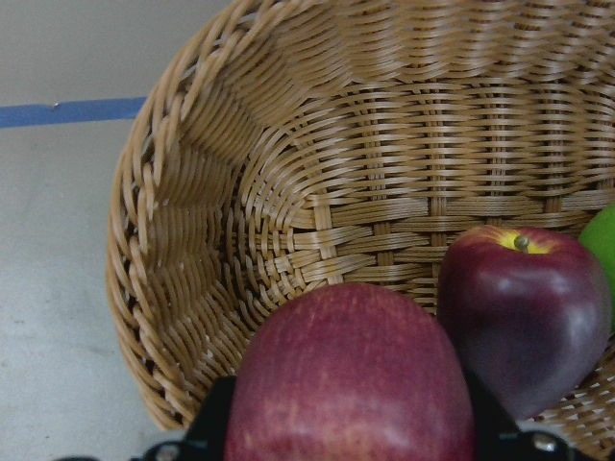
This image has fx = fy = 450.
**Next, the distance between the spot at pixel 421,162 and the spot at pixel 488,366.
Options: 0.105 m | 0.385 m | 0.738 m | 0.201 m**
0.105 m

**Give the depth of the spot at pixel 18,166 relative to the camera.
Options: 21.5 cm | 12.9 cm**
21.5 cm

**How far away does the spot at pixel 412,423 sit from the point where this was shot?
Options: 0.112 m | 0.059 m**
0.112 m

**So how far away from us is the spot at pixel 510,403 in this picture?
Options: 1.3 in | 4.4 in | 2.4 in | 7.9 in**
7.9 in

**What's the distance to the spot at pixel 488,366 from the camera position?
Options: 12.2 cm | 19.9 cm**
19.9 cm

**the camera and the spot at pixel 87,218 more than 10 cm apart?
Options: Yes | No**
Yes

